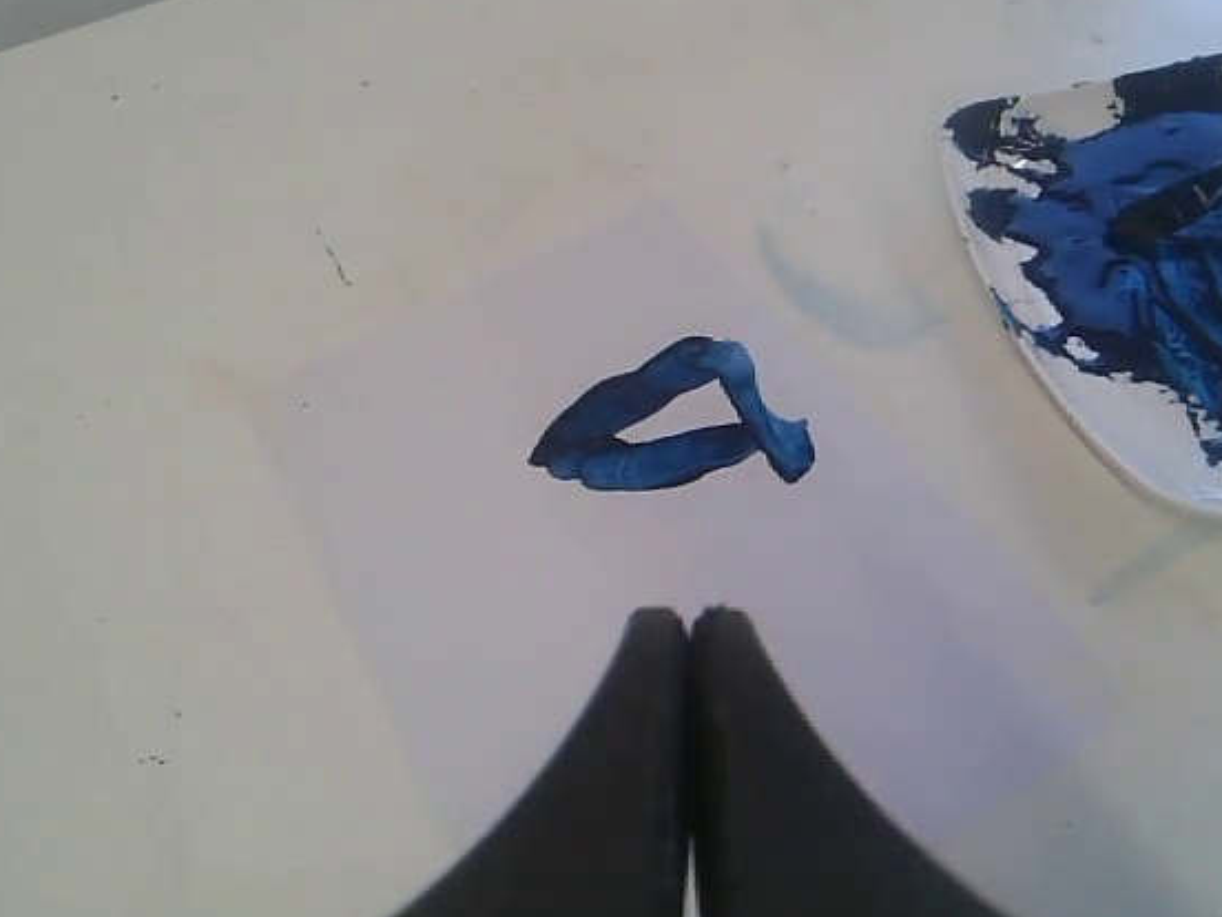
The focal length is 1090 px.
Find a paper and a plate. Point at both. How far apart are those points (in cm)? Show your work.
Paper: pixel (488, 579), depth ≈ 39.2 cm
Plate: pixel (1216, 359), depth ≈ 42.9 cm
Offset across the image ≈ 29.0 cm
Depth offset = 42.9 - 39.2 = 3.7 cm
Total distance = sqrt(offset across the image^2 + depth offset^2) = sqrt(29.0^2 + 3.7^2) = 29.2 cm
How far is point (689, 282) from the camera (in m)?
0.477
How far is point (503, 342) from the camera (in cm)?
46.0
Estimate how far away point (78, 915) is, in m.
0.329
